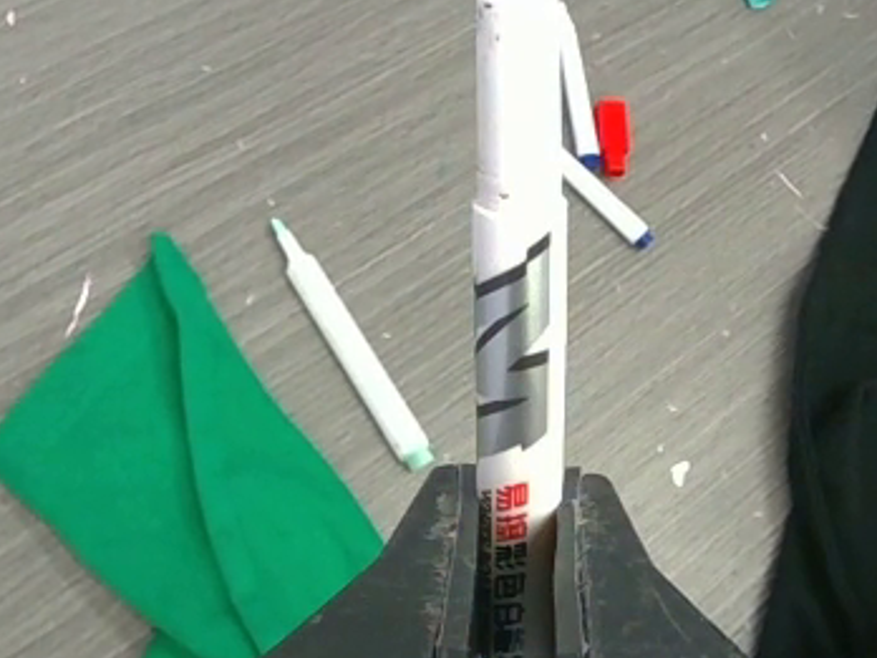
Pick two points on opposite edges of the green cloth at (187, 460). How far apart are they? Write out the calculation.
Actual span ≈ 8.4 cm
Edge pixels: (71, 549), (270, 398)
Span in the image = √((270 - 71)² + (549 - 398)²) = 250 px
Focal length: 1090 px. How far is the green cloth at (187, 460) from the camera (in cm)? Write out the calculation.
Distance = focal length × actual span / span in the image = 1090 × 8.4 / 250 = 36.6 cm
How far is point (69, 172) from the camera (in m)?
0.410
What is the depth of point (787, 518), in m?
0.450
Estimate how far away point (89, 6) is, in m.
0.431
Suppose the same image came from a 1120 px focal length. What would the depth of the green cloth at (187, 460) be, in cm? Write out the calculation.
Distance = focal length × actual span / span in the image = 1120 × 8.4 / 250 = 37.6 cm
